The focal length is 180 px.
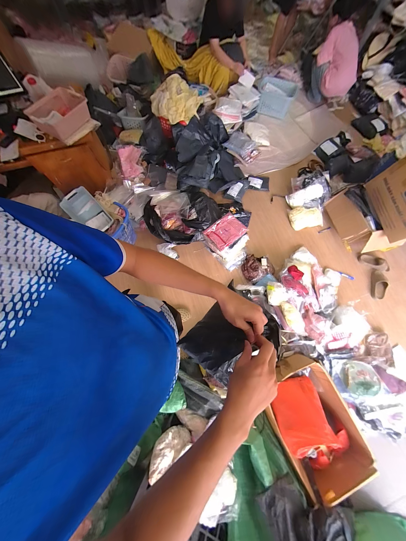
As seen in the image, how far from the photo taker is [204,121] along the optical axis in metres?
1.675

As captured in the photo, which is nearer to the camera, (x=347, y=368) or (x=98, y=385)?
(x=98, y=385)

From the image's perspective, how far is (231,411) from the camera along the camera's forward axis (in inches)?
11.76

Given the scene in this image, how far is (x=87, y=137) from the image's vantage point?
1195 mm

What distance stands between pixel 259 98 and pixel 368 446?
118.94 inches

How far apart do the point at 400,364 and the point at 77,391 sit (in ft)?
6.808

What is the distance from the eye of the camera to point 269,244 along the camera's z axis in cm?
178.6

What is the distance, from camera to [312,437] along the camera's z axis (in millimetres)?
890

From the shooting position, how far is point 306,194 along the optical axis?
1.678m

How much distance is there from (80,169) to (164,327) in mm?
1433

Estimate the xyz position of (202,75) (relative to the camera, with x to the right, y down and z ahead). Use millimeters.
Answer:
(-1, -2177, 2018)

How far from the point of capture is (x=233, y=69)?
5.739 ft

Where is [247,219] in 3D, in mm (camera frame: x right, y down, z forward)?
(423, -482, 1716)

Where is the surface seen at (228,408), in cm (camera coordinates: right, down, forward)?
(4.3, 23.2, 30.3)

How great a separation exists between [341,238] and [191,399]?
1778 millimetres

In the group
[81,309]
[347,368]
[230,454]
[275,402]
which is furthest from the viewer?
[347,368]

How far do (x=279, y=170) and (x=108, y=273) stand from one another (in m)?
2.113

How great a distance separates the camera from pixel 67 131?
40.77 inches

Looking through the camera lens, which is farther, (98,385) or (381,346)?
(381,346)

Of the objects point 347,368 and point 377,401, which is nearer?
point 377,401

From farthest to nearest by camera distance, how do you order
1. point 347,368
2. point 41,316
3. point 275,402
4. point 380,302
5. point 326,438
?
point 380,302 → point 347,368 → point 275,402 → point 326,438 → point 41,316

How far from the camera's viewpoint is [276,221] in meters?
1.789

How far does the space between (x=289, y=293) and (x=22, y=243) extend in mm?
1522
